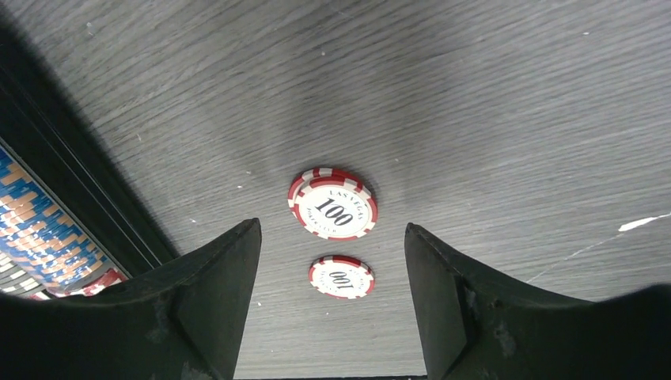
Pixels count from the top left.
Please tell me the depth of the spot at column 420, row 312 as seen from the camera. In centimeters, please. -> 11.9 centimeters.
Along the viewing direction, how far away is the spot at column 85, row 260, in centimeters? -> 16.7 centimeters.
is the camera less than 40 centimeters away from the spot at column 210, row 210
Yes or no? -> Yes.
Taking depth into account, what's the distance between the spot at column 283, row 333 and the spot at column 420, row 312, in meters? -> 0.184 meters.
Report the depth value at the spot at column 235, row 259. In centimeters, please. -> 11.3 centimeters.
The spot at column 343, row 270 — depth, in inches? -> 7.9 inches.
